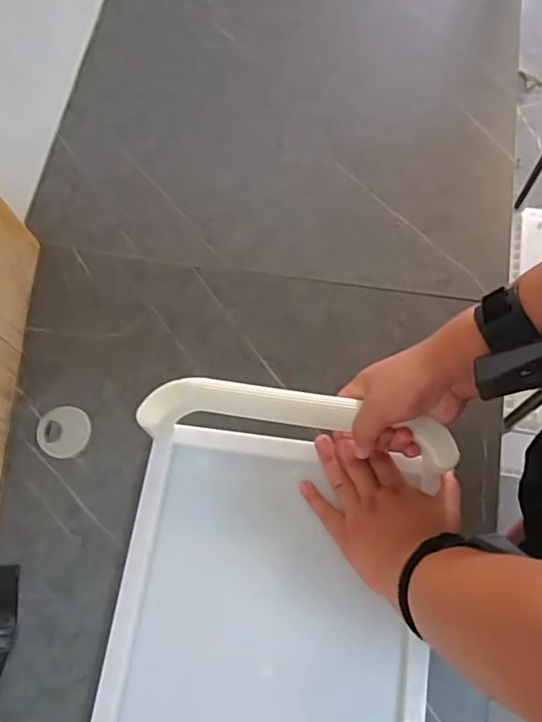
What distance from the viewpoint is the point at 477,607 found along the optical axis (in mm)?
290

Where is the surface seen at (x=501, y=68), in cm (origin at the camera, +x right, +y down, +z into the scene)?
(30.7, -38.4, 75.8)

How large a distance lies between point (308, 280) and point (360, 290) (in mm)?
63

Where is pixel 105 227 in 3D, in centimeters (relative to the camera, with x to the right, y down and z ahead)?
(-19.9, -15.9, 70.1)

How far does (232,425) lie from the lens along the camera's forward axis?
56.4 cm

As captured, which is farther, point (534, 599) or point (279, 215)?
point (279, 215)

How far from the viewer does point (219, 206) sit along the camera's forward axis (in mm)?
703

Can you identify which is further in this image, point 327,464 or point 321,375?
point 321,375

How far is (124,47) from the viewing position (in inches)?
30.94

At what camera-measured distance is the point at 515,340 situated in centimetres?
41.1

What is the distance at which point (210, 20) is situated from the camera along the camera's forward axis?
81.1cm

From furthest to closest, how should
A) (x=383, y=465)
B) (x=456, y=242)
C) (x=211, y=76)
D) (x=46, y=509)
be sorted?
(x=211, y=76), (x=456, y=242), (x=46, y=509), (x=383, y=465)

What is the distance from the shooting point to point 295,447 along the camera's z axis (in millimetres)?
553

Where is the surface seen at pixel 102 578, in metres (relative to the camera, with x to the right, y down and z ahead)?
(-0.172, 0.224, 0.555)

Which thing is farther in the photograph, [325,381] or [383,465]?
[325,381]

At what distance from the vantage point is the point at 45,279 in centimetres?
67.8

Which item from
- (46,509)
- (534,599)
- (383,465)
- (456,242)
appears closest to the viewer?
(534,599)

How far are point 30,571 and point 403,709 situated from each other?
1.305 ft

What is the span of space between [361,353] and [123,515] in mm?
316

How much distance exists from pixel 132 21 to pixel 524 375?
73.0 cm

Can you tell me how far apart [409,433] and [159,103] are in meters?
0.56

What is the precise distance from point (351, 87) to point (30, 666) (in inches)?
30.50

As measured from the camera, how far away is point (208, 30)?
2.652 feet
